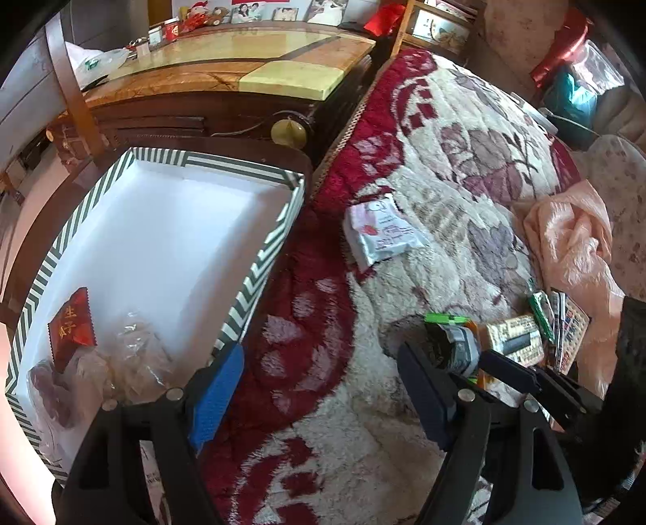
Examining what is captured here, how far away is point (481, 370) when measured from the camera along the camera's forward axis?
167mm

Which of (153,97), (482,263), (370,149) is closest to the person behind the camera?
(482,263)

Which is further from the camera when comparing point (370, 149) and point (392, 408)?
point (370, 149)

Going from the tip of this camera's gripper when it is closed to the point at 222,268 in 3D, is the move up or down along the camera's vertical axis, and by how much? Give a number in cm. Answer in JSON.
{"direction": "up", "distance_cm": 4.2}

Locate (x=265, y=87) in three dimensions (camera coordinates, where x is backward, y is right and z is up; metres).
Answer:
(-0.330, -0.094, 0.332)

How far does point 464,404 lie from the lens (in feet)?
0.211

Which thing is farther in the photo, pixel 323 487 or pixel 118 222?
pixel 118 222

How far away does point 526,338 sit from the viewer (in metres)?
0.180

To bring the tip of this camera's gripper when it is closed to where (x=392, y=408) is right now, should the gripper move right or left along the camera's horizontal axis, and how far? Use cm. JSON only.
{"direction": "right", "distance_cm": 5.2}

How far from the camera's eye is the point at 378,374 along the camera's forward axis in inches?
6.52

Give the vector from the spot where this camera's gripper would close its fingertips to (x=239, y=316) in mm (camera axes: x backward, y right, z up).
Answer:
(-14, -49, 12)

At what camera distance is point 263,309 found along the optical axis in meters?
0.190

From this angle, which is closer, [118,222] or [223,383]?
[223,383]

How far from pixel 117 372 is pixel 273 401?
11.2 centimetres

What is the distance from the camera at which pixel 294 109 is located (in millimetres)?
390

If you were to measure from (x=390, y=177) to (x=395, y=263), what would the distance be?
119mm

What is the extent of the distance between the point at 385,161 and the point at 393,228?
0.432 ft

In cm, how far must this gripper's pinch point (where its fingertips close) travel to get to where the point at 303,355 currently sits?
4.8

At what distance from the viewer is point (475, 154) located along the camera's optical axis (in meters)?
0.291

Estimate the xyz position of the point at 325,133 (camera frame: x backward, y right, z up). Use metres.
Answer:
(-0.461, 0.013, 0.307)

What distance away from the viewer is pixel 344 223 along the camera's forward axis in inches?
8.40

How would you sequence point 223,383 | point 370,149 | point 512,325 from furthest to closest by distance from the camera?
1. point 370,149
2. point 512,325
3. point 223,383

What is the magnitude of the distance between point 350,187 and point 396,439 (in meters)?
0.244

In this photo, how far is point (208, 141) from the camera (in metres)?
0.243

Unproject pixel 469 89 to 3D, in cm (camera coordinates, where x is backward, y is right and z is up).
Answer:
(-28.5, 27.0, 34.0)

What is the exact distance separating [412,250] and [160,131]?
2.245ft

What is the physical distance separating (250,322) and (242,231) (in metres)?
0.075
